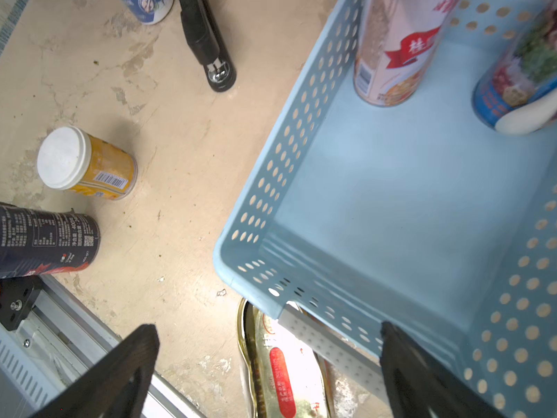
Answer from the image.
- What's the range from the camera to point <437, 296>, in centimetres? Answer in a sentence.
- From the viewpoint of this photo, point <437, 296> is 21.7 centimetres away.
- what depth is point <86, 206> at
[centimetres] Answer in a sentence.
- The z-distance from the camera to point <86, 206> is 32.0 centimetres.
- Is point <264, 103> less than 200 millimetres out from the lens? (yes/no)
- no
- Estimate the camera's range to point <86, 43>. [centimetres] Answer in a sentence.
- The range from the camera to point <86, 43> is 37.5 centimetres.
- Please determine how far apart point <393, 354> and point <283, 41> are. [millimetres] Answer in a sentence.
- Point <393, 354> and point <283, 41> sit about 321 millimetres from each other.
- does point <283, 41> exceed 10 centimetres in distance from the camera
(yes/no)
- yes
